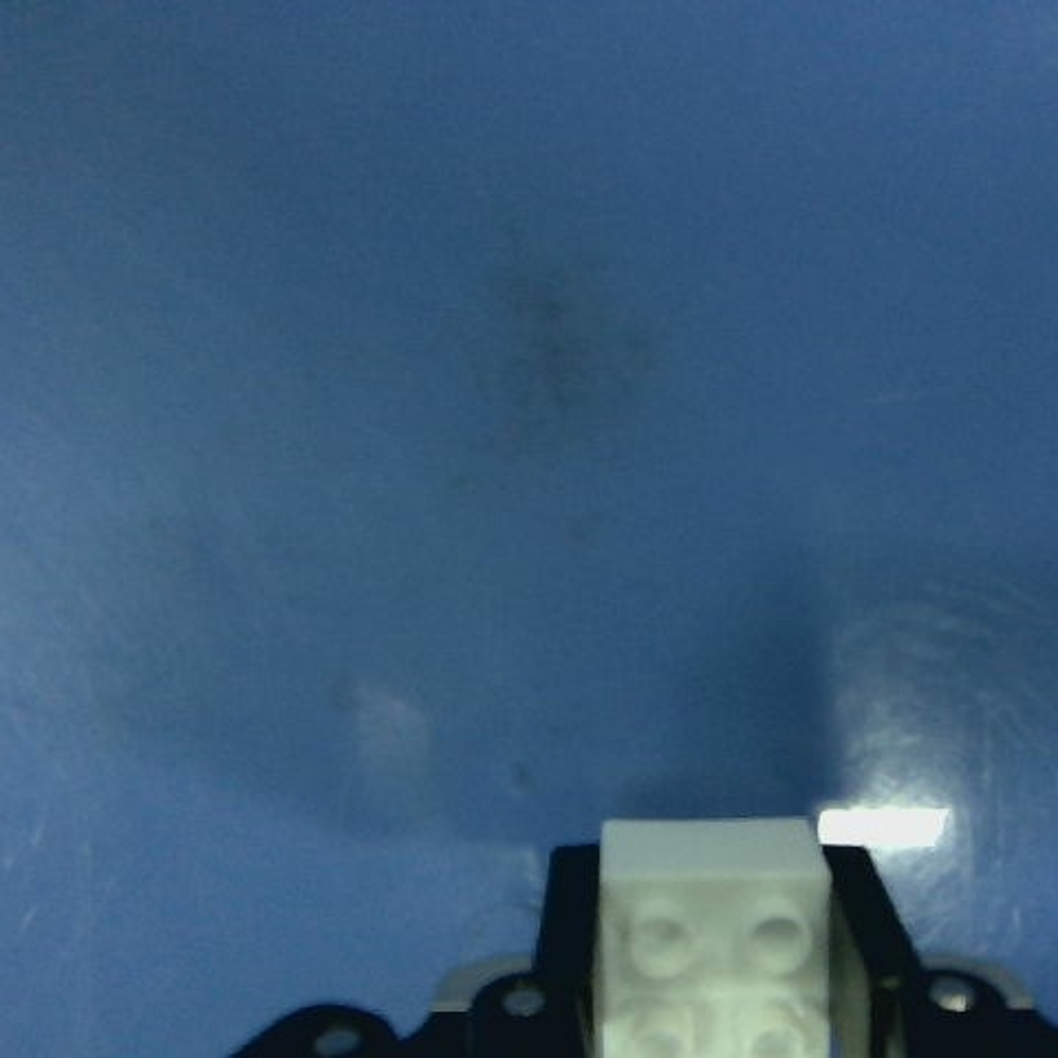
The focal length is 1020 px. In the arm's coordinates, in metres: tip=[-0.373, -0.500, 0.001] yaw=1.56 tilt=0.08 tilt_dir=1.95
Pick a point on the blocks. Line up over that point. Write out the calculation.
Blocks: at (713, 929)
Where the gripper would land: (719, 899)
Error right in the image ≈ -0.003 m
Error up in the image ≈ 0.002 m
Image right, in the arm's axes = (cos(yaw), sin(yaw)) = (cos(1.56), sin(1.56)) = (0.011, 1.000)
Image up, in the arm's axes = (-sin(yaw), cos(yaw)) = (-1.000, 0.011)
Move = error right · image right + error up · image up = -0.003 · (0.011, 1.000) + 0.002 · (-1.000, 0.011) = (-0.002, -0.003) m
New position = tip + move = (-0.373, -0.500) + (-0.002, -0.003) = (-0.375, -0.503) m
Distance to move = √((-0.002)² + (-0.003)²) = 0.004 m
Lined up already (within 0.02 m)? 0.004 < 0.02, so yes
